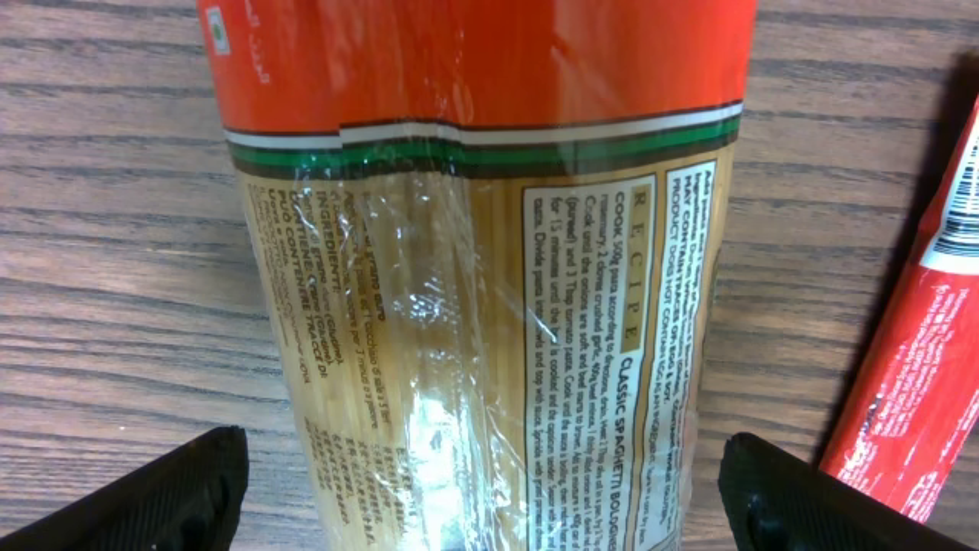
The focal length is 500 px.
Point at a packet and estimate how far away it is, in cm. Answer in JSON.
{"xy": [481, 143], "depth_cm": 6.1}
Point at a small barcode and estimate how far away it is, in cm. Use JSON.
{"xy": [953, 250], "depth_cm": 10.0}
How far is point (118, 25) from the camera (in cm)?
8.7
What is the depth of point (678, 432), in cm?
9.1
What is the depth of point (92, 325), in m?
0.109
